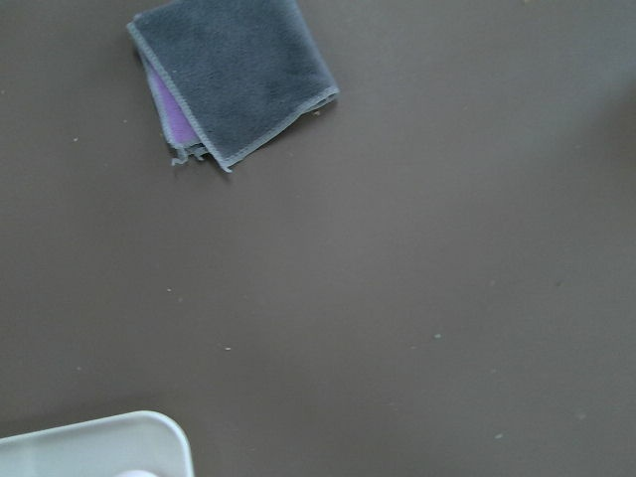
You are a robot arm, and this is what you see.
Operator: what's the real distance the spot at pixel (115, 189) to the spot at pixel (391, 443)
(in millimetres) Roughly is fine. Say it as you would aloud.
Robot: Two hundred seventy-five millimetres
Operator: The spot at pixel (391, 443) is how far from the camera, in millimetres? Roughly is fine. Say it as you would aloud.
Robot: Three hundred twenty-four millimetres
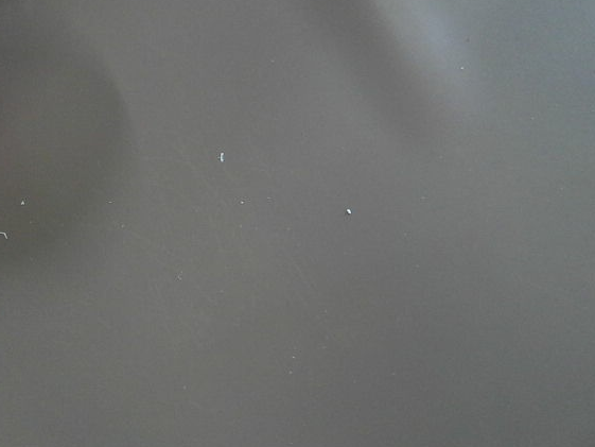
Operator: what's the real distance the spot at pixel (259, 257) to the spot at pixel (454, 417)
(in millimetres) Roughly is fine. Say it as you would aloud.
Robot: One hundred seventy-one millimetres
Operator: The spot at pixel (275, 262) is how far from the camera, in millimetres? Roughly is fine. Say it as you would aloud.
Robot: Three hundred forty-eight millimetres
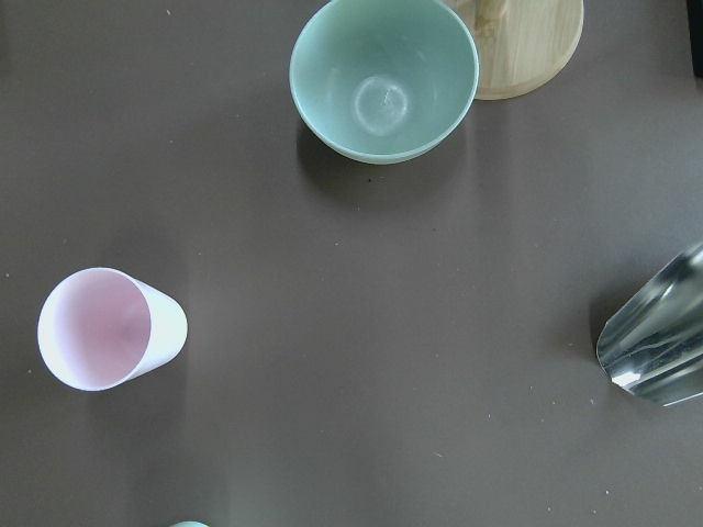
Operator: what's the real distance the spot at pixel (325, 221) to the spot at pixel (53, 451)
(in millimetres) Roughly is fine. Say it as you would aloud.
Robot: Two hundred seventy-six millimetres
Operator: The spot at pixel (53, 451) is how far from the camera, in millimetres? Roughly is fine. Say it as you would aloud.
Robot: Three hundred ninety-one millimetres
